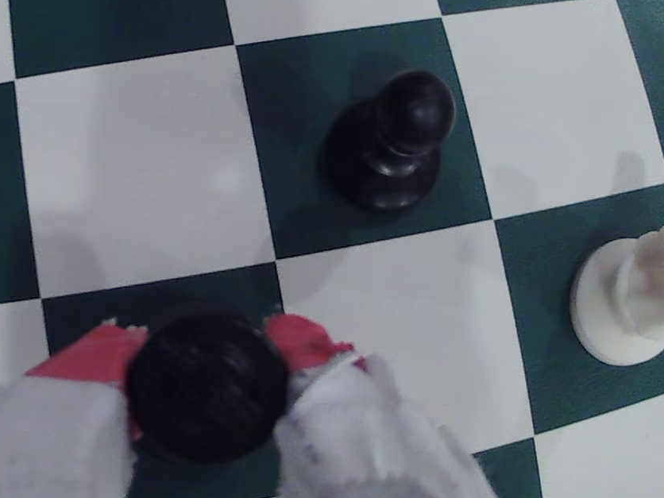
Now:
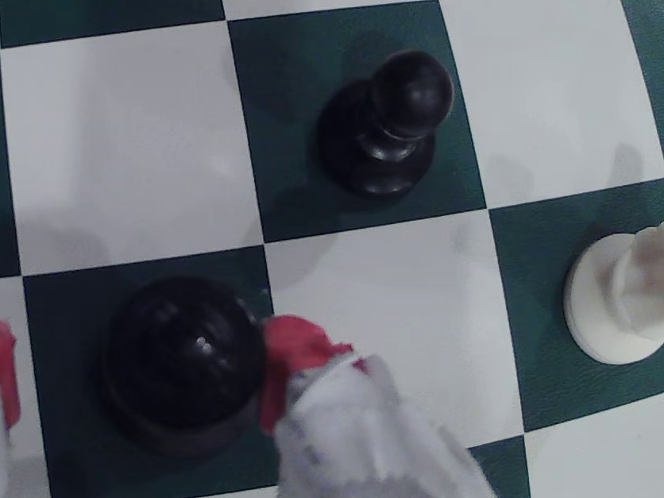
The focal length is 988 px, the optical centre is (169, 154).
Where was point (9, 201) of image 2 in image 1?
[26, 226]
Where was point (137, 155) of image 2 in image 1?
[152, 178]
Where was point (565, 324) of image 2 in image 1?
[571, 328]
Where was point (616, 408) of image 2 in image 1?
[624, 408]
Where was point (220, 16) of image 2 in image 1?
[229, 41]
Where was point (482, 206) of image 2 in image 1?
[487, 217]
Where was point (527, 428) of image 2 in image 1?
[537, 430]
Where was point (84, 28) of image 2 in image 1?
[97, 56]
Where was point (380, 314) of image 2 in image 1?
[391, 325]
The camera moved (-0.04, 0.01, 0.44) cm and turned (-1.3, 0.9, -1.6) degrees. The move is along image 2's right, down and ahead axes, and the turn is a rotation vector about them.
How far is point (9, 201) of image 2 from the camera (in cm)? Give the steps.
In image 1: (26, 226)
Lens distortion: small
Corrected for the turn = (26, 226) rotated by (1.3, -0.9, 1.6) degrees = (9, 199)
Shift in y = 199 - 201 = -2 px, too small to triangulate
Estimated depth ≈ 14.9 cm
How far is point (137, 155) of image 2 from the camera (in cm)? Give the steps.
In image 1: (152, 178)
Lens distortion: small
Corrected for the turn = (152, 178) rotated by (1.3, -0.9, 1.6) degrees = (136, 155)
Shift in x = 136 - 137 = -1 px, too small to triangulate
Estimated depth ≈ 15.2 cm
